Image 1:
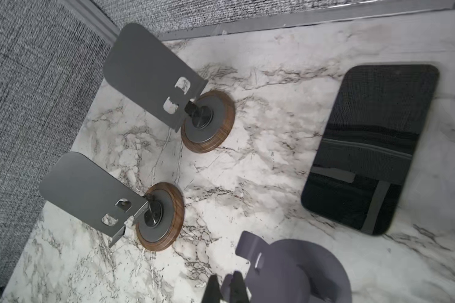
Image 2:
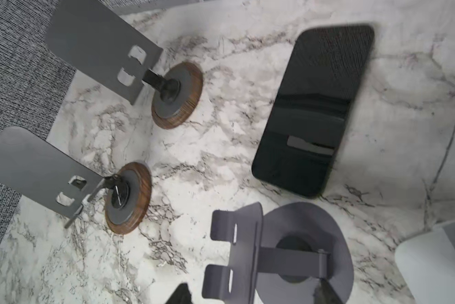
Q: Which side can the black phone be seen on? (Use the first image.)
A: Right.
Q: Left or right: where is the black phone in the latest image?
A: Right.
